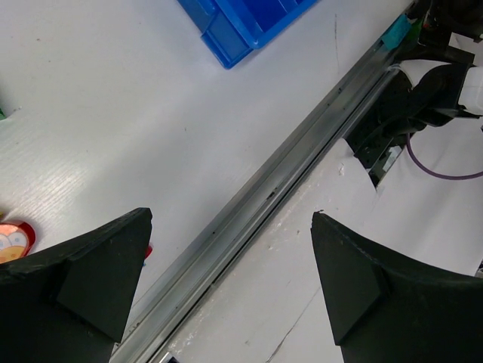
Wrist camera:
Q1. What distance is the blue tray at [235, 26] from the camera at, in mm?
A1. 314 millimeters or so.

